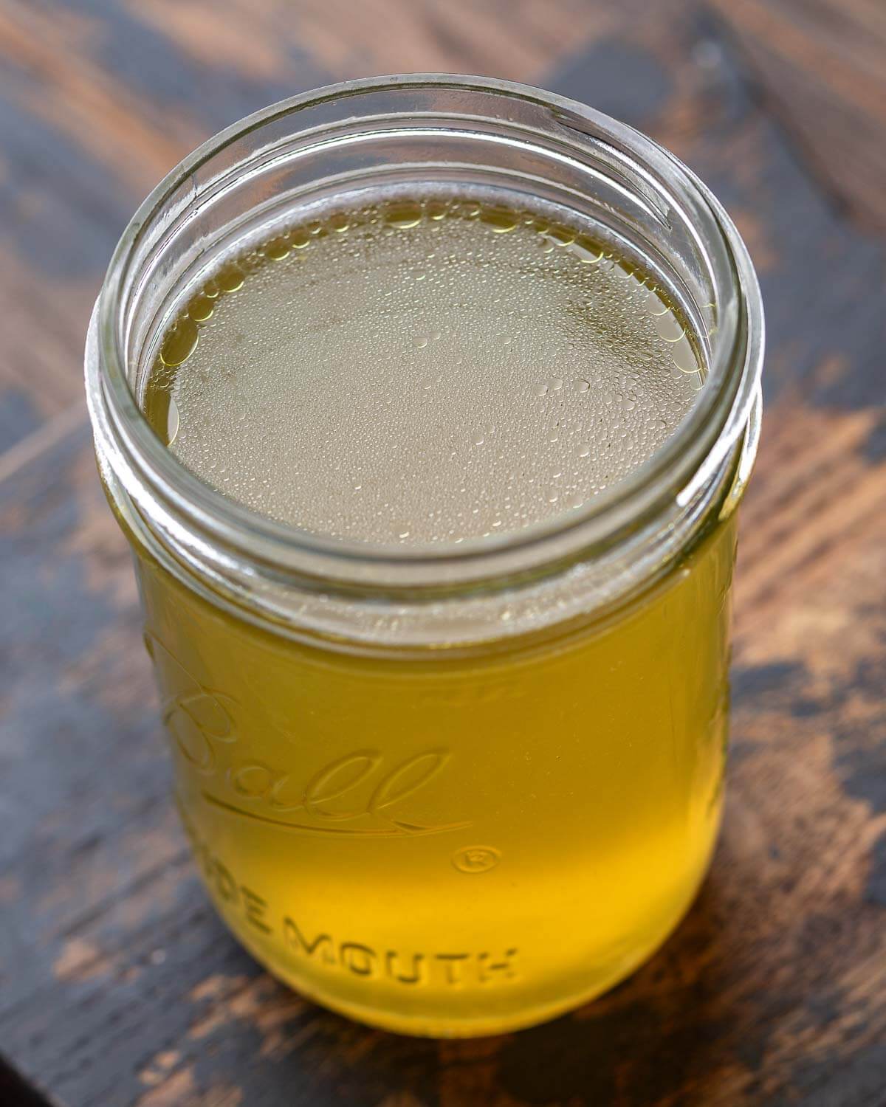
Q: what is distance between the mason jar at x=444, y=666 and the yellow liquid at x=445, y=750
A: Roughly 0.018 m.
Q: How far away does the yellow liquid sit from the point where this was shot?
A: Roughly 0.318 m.
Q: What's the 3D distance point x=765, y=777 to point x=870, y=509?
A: Roughly 0.054 m.
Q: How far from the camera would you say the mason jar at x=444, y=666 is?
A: Roughly 0.305 m.
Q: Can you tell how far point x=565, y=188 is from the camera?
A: Roughly 0.349 m.
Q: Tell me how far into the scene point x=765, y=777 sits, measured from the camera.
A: Roughly 0.402 m.
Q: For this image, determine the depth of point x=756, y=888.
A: Roughly 0.392 m.
